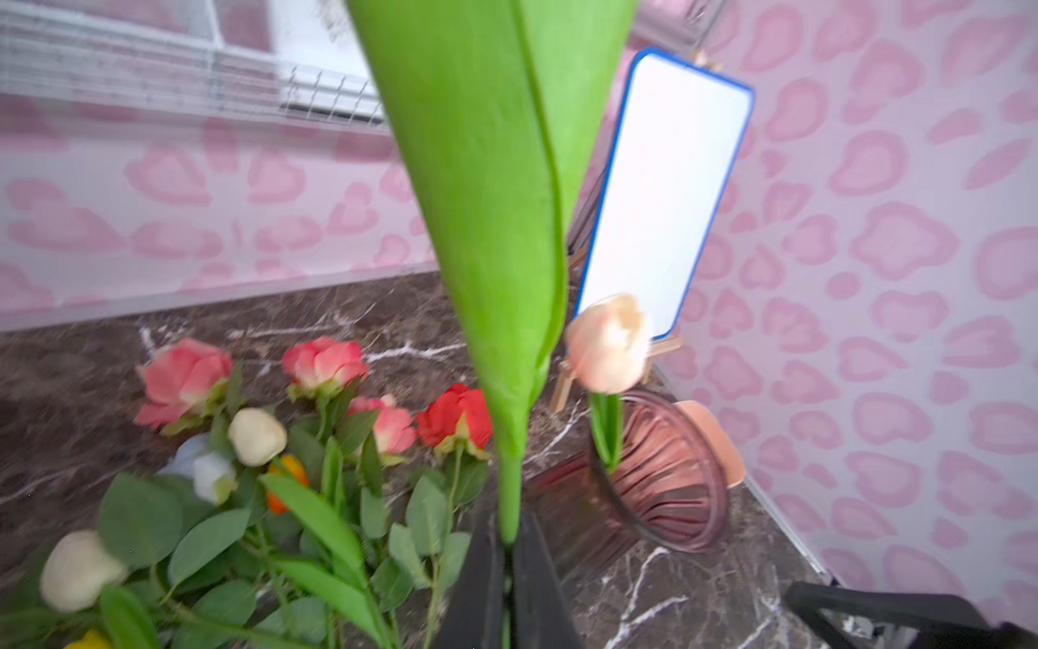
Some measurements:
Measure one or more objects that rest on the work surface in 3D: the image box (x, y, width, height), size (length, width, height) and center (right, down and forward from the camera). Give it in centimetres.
pink flower: [135, 339, 97, 89]; [6.3, 5.3, 5.7]; [-29.8, 5.5, 31.9] cm
pink flower: [283, 337, 86, 61]; [7.9, 4.3, 6.5]; [-20.0, 5.0, 37.0] cm

